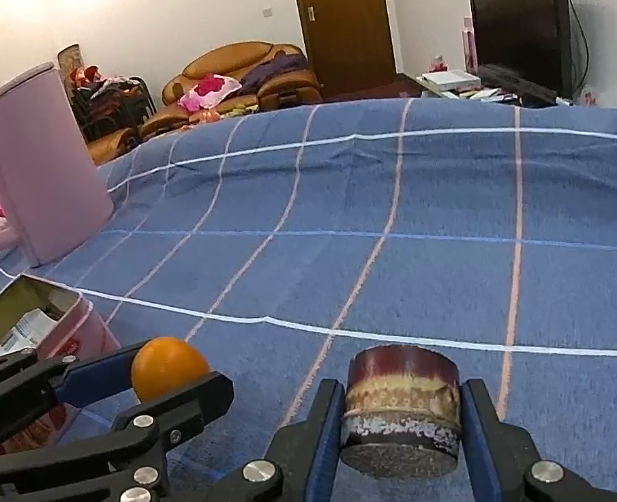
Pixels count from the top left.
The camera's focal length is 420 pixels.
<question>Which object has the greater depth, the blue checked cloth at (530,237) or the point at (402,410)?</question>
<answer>blue checked cloth</answer>
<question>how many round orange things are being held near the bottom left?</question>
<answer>there's just one.</answer>
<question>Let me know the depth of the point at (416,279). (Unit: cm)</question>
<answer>23.2</answer>
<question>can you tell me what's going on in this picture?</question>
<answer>it's a room with a blue cloth with white and orange lines spread out in front. a worn, dark red and tan cylinder is held up close to the camera, and a pink container stands off to the left. there's some clutter and a wooden door further back.</answer>
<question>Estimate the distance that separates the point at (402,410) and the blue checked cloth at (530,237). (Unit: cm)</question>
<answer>18.7</answer>
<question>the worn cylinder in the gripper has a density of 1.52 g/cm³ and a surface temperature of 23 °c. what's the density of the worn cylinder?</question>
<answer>1.52 g/cm³</answer>
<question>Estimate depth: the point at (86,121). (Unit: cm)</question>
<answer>360.8</answer>
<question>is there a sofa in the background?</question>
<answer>yes, there's a brown one at the back of the room.</answer>
